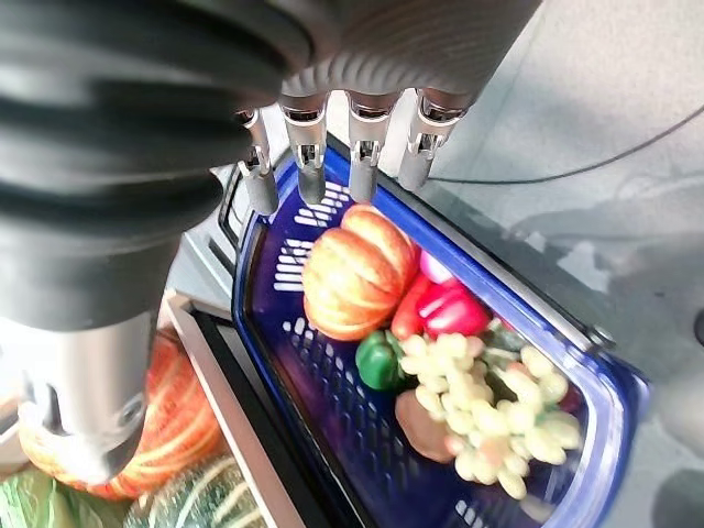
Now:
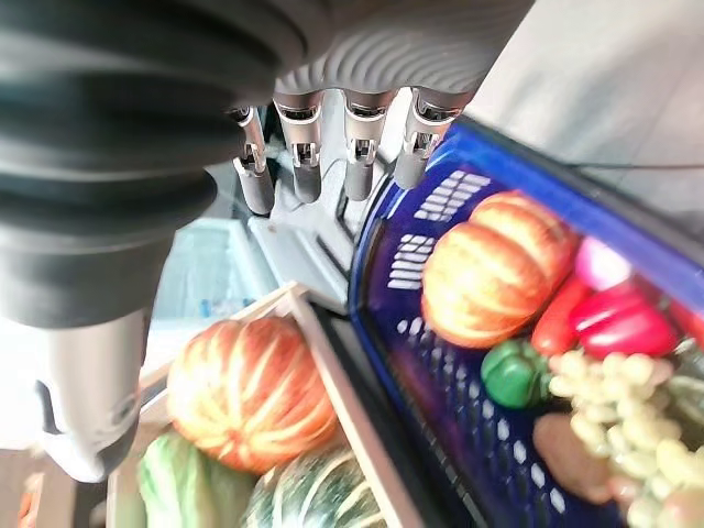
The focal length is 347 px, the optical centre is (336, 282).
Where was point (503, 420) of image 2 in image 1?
[371, 402]
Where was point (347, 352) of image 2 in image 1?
[228, 357]
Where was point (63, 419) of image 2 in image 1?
on the gripper
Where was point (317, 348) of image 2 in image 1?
[195, 357]
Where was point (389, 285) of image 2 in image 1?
[276, 288]
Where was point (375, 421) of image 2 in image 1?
[255, 420]
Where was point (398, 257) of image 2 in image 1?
[282, 261]
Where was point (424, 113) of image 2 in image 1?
on the gripper
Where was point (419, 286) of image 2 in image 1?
[301, 287]
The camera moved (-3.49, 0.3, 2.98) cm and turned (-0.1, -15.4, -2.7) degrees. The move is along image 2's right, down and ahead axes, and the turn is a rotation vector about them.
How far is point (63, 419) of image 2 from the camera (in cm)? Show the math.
Match in image 1: it moves with the camera, so can't triangulate
Depth ≈ 6.9 cm
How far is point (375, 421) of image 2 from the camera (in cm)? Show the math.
Match in image 1: (255, 420)
Lens distortion: small
With the camera's turn undone = (255, 420) rotated by (0.1, 15.4, 2.7) degrees = (344, 414)
Disparity in x = 344 − 375 = -31 px
Pixels from centre = 344 − 336 = 8 px
Depth = (focal length × move right − pixels from centre × move ahead) / disparity = (347 × (-3.49) − 8 × 2.98) / (-31) = (-1211.03 − 23.84) / (-31) = -1234.87 / (-31) = 39.8 cm
